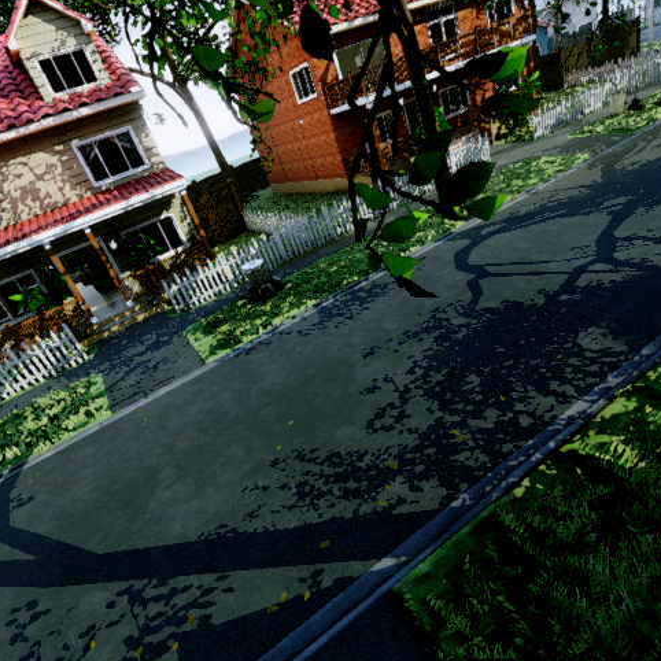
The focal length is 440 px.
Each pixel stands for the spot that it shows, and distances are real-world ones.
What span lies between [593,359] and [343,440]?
12.3 feet

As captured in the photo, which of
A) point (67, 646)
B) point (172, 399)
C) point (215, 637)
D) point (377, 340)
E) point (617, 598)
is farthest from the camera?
point (172, 399)

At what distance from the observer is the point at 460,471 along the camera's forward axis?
5.26 meters

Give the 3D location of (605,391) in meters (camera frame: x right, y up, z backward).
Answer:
(3.55, -0.81, -5.68)

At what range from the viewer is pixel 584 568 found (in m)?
3.82

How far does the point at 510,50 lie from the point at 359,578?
467cm

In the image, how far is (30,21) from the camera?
13202 mm

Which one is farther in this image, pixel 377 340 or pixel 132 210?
pixel 132 210

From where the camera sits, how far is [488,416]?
232 inches

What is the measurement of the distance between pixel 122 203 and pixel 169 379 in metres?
6.73

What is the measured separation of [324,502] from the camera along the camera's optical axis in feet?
17.9

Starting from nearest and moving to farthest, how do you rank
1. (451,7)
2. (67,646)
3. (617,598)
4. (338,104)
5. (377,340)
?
(617,598) < (67,646) < (377,340) < (338,104) < (451,7)

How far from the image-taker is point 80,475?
776cm

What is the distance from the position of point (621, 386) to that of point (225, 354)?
787cm

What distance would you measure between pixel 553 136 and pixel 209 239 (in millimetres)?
15815

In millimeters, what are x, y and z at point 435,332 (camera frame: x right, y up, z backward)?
(1962, -63, -8233)

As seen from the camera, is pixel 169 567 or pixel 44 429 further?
pixel 44 429

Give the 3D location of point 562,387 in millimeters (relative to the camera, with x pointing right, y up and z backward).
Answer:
(3157, -790, -5966)

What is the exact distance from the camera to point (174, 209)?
16342 mm

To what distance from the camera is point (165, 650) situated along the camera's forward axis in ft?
14.4

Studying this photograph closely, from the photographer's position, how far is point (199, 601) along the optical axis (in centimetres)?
476

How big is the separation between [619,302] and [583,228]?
367 centimetres

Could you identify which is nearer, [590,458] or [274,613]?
[274,613]
